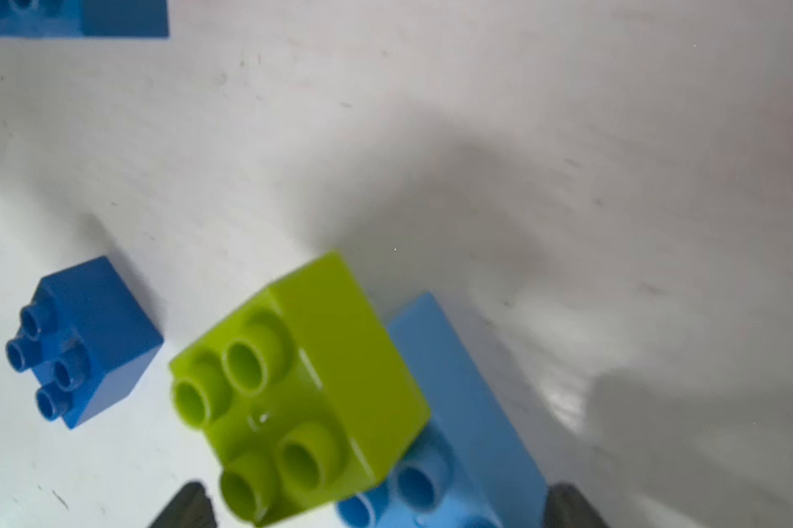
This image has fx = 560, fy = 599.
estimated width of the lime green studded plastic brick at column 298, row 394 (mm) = 35
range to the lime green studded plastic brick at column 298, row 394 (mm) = 86
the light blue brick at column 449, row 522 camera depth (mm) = 96
